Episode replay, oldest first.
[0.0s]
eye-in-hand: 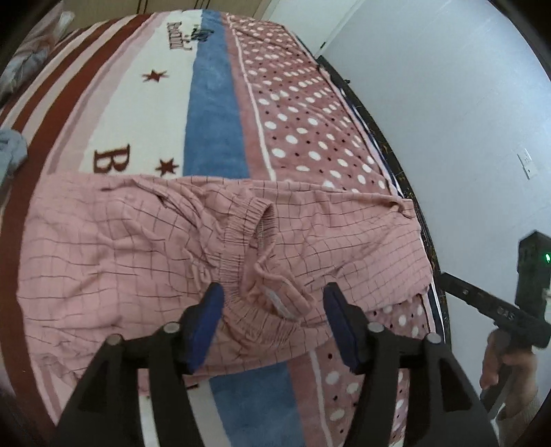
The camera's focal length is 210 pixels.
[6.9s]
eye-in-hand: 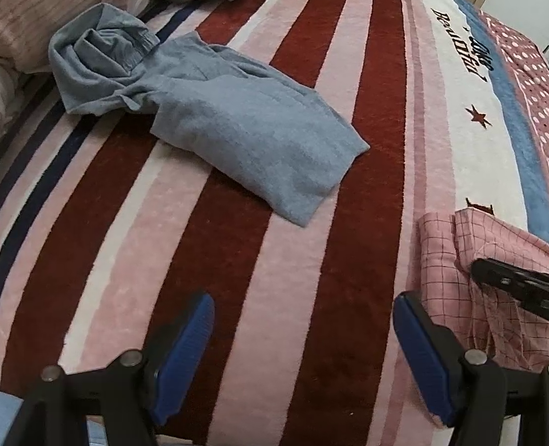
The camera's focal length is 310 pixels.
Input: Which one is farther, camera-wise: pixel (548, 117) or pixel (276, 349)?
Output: pixel (548, 117)
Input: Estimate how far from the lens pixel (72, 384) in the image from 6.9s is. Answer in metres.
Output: 0.067
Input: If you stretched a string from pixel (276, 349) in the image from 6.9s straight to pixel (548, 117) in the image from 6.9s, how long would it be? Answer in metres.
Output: 0.752
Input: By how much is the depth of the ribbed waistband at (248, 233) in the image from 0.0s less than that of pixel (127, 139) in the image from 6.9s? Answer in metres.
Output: 0.153
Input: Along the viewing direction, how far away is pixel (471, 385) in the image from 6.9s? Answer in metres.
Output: 0.063
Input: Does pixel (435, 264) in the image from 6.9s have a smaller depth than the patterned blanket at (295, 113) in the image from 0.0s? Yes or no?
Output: Yes.
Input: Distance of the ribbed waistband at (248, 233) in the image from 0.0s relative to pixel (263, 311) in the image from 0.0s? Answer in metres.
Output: 0.068
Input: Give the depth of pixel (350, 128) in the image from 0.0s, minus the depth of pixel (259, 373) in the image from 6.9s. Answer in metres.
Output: 0.161
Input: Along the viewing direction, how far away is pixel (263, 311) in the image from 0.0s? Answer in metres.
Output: 0.170
